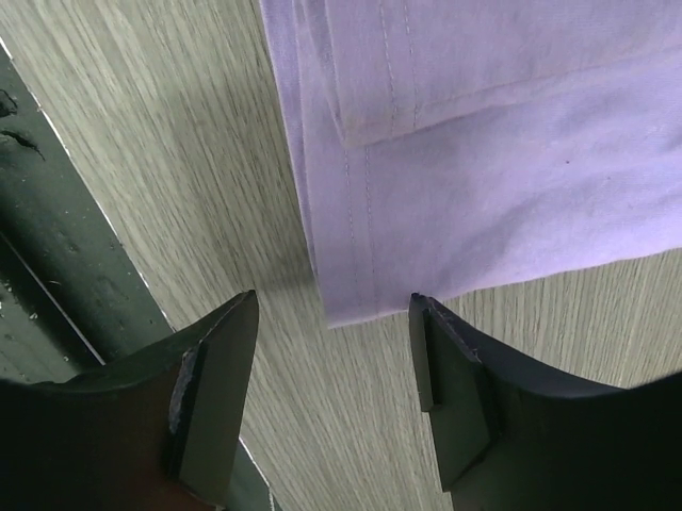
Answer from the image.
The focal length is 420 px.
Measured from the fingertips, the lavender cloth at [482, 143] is 0.074 meters away.
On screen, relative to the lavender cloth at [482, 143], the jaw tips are lower.
